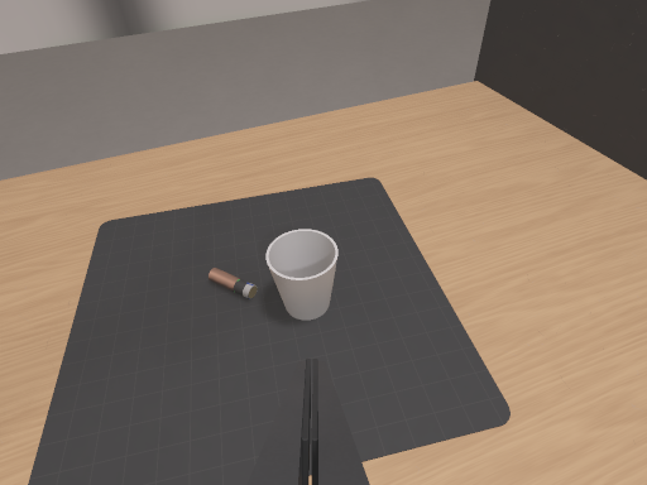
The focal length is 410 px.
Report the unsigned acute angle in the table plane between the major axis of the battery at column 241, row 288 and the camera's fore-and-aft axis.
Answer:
58 degrees
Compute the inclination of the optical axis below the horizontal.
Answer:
43 degrees
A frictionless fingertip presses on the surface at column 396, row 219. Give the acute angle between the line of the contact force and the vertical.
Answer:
2 degrees
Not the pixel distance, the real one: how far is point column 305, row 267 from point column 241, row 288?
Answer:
8.2 cm
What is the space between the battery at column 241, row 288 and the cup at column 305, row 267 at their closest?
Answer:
3.6 cm
